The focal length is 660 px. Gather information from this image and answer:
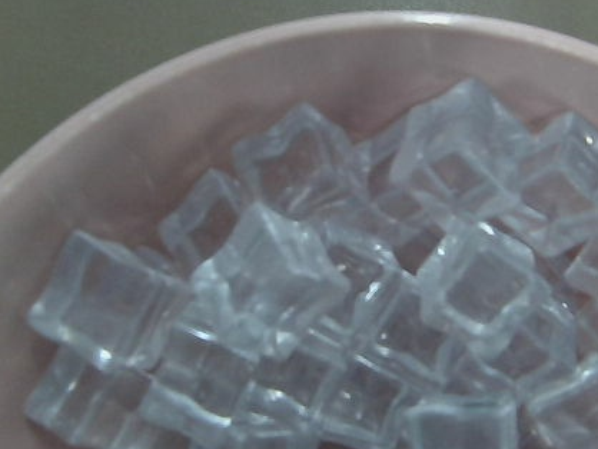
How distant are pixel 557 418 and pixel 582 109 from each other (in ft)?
0.239

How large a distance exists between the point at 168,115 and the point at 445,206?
6.4 centimetres

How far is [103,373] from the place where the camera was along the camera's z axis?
152mm

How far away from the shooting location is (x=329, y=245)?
0.151 metres

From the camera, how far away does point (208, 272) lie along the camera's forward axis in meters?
0.148

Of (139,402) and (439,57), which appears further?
(139,402)

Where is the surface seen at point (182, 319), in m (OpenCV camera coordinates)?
(-0.025, 0.021, 0.148)

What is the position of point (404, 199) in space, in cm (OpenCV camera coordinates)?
(2.4, -0.6, 14.9)

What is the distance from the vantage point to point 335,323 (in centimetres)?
15.2

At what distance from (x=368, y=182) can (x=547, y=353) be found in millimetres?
59

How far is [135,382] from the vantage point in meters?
0.153

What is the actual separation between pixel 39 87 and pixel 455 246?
0.508ft

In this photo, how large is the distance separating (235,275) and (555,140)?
0.076m

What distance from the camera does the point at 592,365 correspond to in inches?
6.14

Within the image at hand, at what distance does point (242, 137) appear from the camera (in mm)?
144

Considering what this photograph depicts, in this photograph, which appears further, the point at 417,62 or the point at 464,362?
the point at 464,362

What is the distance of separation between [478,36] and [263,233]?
6.1 cm

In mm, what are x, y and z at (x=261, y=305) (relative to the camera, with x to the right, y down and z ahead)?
(-8, 18, 146)

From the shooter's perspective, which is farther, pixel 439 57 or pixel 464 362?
pixel 464 362

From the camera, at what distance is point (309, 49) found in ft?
0.417

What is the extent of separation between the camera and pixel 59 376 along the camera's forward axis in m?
0.151
